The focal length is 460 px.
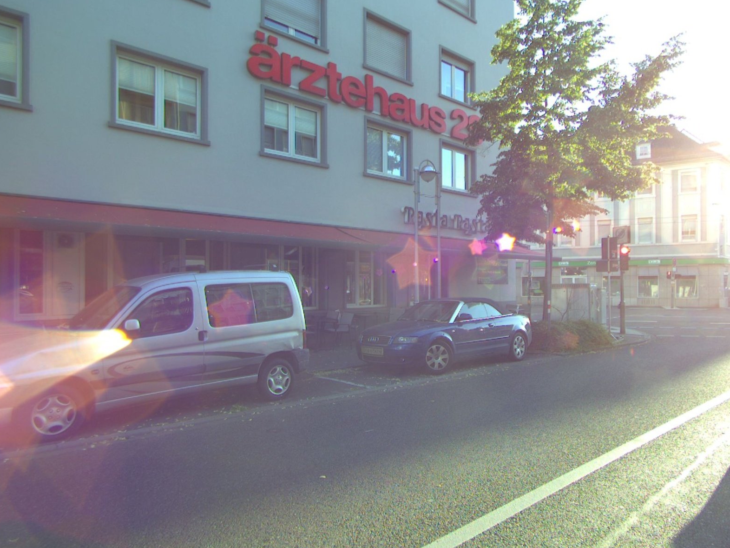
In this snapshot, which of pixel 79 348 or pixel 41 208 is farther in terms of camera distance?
pixel 41 208

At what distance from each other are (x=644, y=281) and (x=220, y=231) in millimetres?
39483

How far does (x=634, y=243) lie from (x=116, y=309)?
42214 mm

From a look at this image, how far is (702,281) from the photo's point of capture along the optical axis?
3687 cm

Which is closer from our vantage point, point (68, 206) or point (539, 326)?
point (68, 206)

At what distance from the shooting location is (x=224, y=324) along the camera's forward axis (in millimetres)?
5770

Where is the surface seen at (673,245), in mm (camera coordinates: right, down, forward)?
(24680, -2197, 37739)

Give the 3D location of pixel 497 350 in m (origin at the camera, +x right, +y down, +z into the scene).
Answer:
(2.80, 1.57, 9.84)

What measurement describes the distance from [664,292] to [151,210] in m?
40.6

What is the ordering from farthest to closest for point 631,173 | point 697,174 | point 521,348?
1. point 697,174
2. point 631,173
3. point 521,348

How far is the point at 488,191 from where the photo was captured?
13.7 meters

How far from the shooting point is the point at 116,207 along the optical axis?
8.65m

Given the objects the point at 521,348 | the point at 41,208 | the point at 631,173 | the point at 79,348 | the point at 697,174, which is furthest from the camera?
the point at 697,174

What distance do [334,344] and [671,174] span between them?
37805mm

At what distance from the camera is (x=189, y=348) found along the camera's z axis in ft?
18.0

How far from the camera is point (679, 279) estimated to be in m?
37.5

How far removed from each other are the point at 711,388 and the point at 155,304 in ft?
27.2

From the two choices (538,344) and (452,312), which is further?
(538,344)

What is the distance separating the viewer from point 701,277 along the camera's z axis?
36.9m

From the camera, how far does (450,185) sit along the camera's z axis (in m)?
16.4

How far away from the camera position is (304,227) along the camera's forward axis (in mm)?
11211

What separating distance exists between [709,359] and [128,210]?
39.2ft

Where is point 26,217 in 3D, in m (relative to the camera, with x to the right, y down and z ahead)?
(-4.98, -0.79, 6.53)
